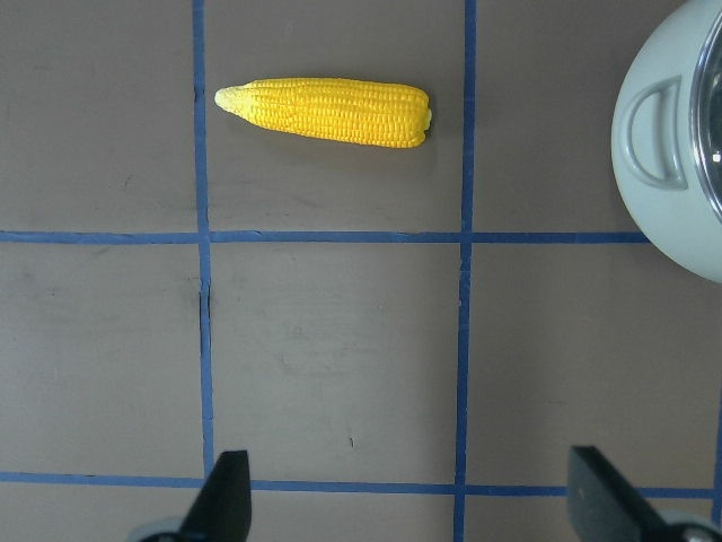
Q: If a vertical line is drawn on the image halfway between the corn and the pot handle, is the pot handle to its right or left?
A: Right
Q: With the camera turning leftward, would whatever is at the centre of the current view leave the shot later or earlier than the pot handle?
A: Later
